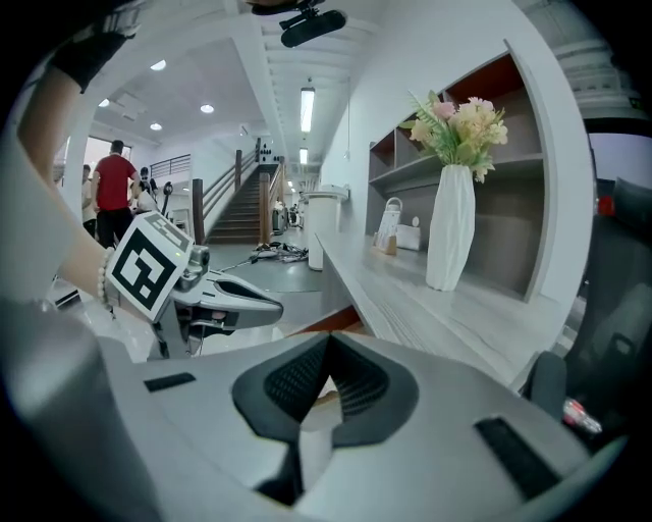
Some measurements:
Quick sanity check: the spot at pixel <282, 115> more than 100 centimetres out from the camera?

yes

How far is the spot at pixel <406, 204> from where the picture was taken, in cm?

73.1 centimetres

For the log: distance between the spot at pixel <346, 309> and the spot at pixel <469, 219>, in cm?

29.6 centimetres

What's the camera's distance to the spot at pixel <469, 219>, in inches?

7.5 inches

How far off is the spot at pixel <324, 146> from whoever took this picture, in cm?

326.8 centimetres

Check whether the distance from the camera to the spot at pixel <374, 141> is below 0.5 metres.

no

